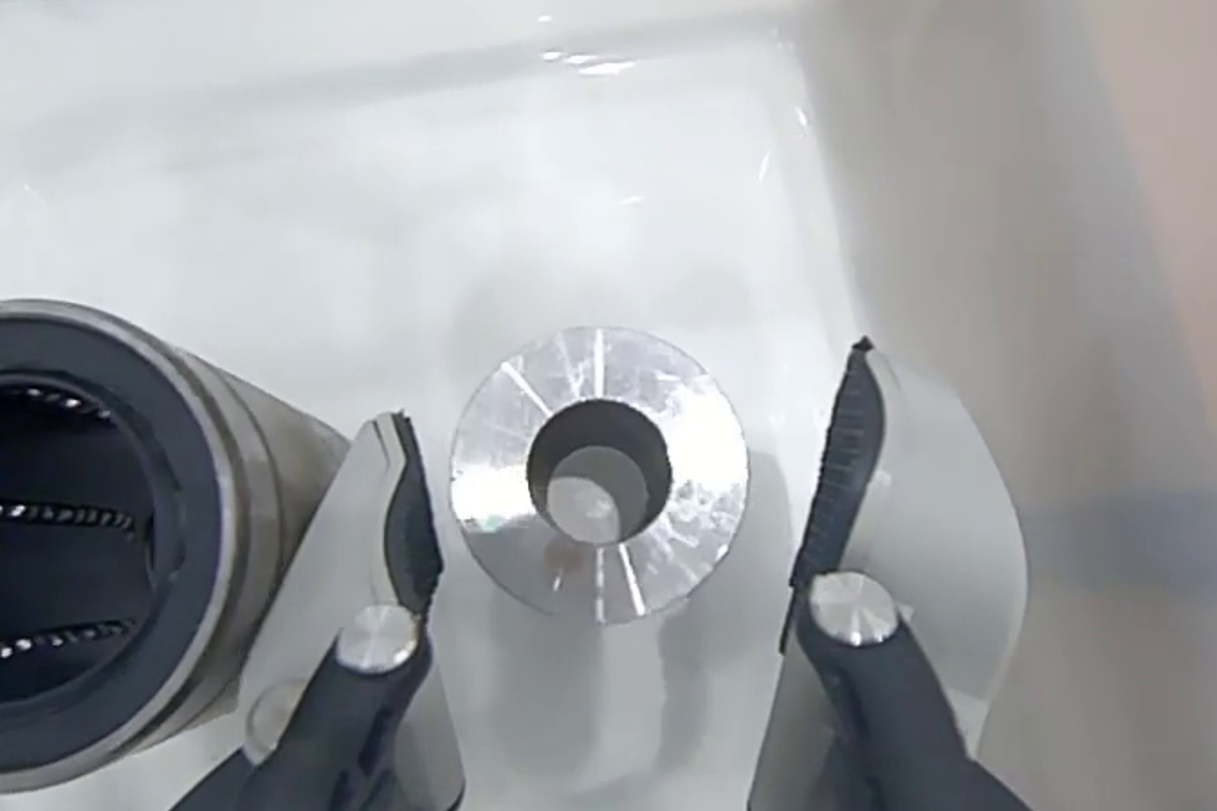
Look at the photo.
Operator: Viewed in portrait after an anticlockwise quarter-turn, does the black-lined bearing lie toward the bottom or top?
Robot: bottom
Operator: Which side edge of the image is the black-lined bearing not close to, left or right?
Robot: right
